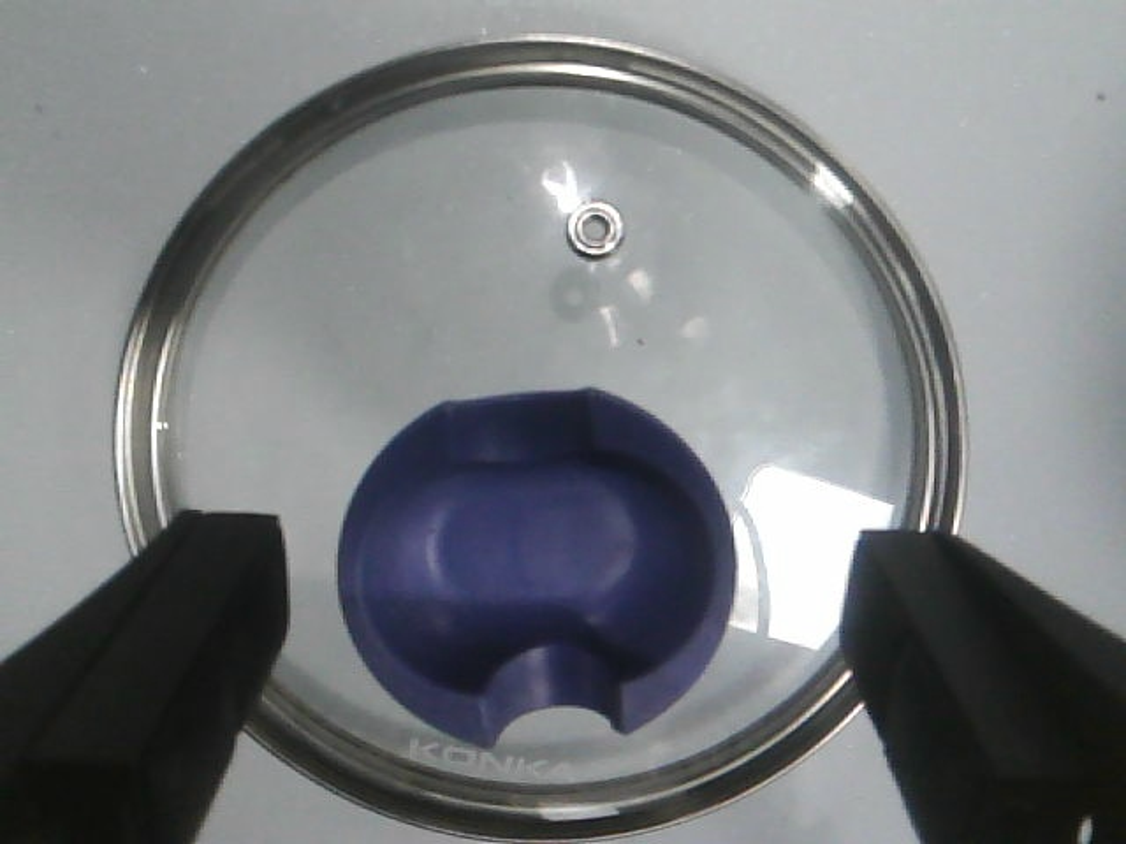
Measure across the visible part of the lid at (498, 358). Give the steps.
True span ≈ 17.6 cm
Edges: (329, 90), (764, 780)
Span in pixels = √((764 − 329)² + (780 − 90)²) = 816 px
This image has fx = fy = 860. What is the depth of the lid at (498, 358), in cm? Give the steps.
Depth = focal length × true span / span in pixels = 860 × 17.6 / 816 = 18.5 cm
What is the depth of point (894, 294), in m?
0.18
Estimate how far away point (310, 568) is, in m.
0.19
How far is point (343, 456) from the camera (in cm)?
18.6
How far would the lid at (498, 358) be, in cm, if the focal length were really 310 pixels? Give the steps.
Depth = focal length × true span / span in pixels = 310 × 17.6 / 816 = 6.7 cm
